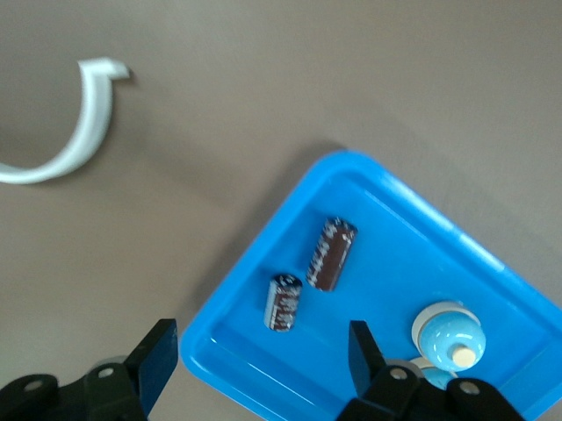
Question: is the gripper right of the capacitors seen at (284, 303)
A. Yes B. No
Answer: B

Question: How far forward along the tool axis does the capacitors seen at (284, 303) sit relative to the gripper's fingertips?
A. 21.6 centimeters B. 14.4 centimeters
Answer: B

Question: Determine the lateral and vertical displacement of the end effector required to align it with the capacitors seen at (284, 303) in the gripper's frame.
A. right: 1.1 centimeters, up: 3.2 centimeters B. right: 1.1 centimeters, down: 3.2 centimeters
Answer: B

